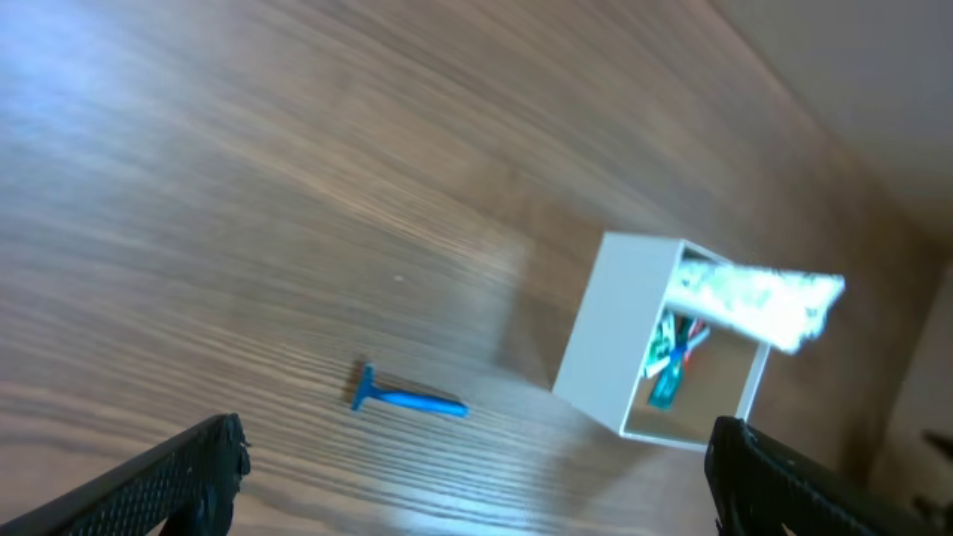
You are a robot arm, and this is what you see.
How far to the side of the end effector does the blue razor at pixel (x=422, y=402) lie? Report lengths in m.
0.050 left
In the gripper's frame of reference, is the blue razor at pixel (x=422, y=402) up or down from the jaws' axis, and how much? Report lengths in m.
0.227 down
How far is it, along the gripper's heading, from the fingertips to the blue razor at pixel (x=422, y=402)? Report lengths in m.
0.266
